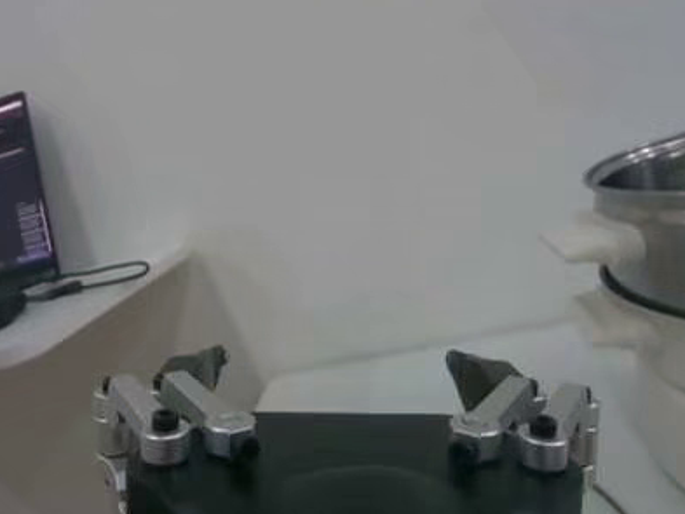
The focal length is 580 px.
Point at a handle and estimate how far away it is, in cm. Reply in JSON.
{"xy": [602, 241], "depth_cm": 35.4}
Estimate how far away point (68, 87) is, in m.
0.786
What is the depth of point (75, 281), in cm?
63.3
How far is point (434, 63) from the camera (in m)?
0.691
